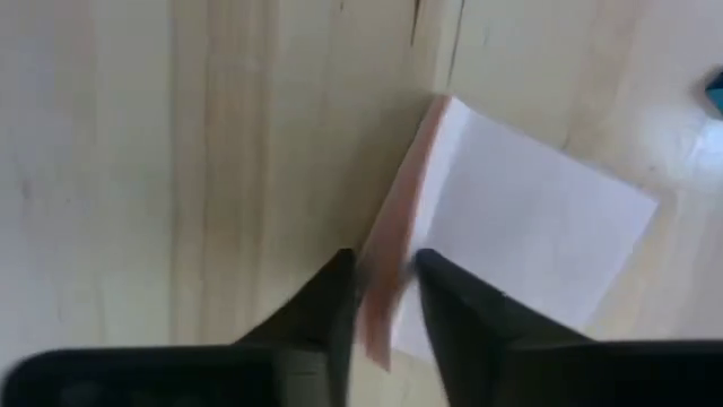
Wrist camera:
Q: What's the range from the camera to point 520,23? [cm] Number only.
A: 10.3
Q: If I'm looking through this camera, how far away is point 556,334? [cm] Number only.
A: 6.2
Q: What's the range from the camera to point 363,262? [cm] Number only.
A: 11.0
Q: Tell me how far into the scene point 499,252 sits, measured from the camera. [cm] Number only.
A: 11.3
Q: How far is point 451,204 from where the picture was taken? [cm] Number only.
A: 10.8
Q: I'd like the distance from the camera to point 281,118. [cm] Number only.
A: 10.1
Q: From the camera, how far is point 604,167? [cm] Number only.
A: 11.5
